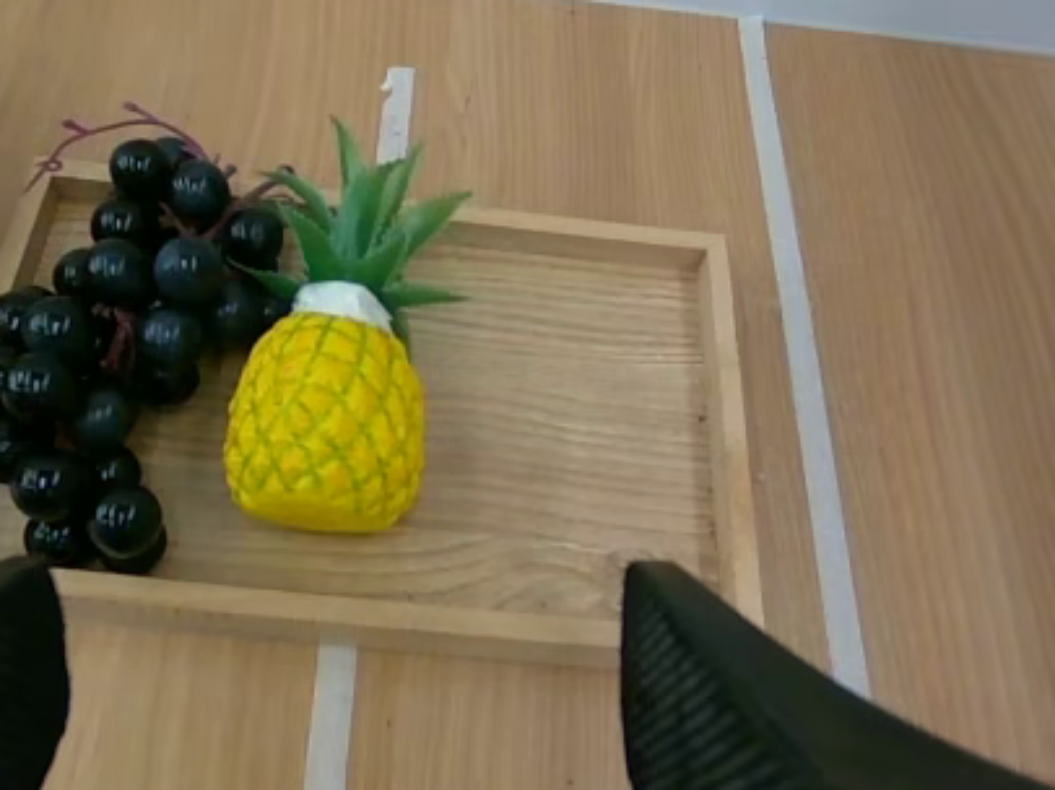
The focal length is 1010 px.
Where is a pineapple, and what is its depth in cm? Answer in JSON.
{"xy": [326, 440], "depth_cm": 28.1}
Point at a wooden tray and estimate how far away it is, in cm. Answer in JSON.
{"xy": [585, 406], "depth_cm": 35.6}
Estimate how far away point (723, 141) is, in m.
0.440
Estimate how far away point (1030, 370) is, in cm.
39.3
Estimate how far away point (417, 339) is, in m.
0.364
